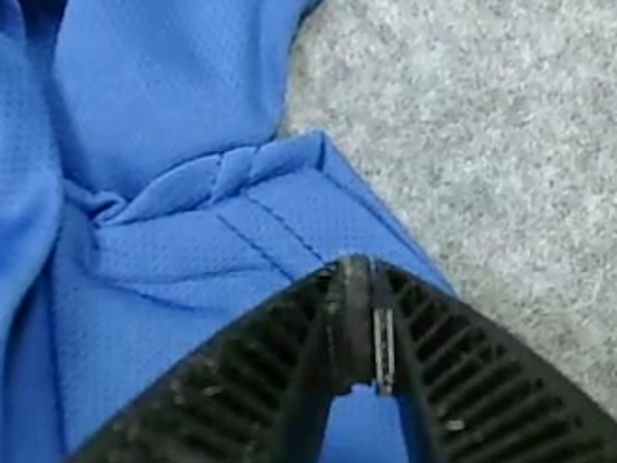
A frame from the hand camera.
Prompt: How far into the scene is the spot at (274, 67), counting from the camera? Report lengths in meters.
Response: Around 0.161 meters

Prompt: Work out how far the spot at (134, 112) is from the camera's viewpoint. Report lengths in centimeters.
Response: Around 15.1 centimeters

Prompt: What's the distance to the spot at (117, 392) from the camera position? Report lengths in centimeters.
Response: Around 14.5 centimeters

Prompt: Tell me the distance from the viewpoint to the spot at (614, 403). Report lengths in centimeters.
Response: Around 16.8 centimeters

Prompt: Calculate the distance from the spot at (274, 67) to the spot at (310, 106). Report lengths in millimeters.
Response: Around 12 millimeters

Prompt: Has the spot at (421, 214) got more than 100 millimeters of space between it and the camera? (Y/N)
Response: Y

